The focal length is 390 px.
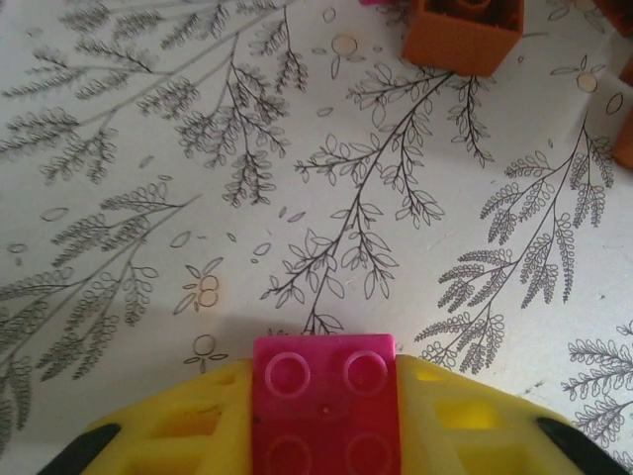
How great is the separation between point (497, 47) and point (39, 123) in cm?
14.3

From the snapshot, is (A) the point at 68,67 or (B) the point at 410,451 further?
(A) the point at 68,67

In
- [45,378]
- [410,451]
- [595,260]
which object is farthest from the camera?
[595,260]

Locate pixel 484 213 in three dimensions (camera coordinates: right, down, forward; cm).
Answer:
(5.2, -0.8, 12.2)

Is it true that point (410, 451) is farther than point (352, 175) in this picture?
No

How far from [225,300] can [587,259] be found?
0.368 feet

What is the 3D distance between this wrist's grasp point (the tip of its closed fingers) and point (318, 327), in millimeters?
17

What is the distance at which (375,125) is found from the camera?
0.415 ft

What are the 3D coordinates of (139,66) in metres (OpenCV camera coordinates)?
(-0.059, -0.056, 0.125)

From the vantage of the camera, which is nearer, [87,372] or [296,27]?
[87,372]

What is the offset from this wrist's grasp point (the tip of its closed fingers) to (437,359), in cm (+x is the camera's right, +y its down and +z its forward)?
(3.1, 0.0, 1.5)

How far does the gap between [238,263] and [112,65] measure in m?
0.08

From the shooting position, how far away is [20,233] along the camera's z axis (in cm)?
10.8

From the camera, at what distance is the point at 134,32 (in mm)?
128

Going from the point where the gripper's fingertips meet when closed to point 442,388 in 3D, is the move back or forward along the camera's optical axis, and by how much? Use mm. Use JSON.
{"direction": "back", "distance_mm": 20}

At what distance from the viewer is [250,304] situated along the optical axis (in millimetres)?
108

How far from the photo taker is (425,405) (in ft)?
0.22

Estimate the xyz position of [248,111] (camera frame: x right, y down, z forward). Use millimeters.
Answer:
(-23, -41, 124)

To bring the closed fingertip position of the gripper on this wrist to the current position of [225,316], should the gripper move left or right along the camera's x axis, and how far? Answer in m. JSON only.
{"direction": "left", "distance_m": 0.028}

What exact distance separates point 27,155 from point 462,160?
5.30 inches

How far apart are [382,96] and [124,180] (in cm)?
8.7

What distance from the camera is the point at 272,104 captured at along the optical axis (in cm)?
12.5

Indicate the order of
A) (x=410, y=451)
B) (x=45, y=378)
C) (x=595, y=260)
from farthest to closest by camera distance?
(x=595, y=260) > (x=45, y=378) > (x=410, y=451)

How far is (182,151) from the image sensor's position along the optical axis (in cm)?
11.8

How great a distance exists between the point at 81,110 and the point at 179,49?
37 millimetres

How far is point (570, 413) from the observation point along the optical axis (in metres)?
0.11

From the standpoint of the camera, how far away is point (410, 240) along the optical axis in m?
0.12
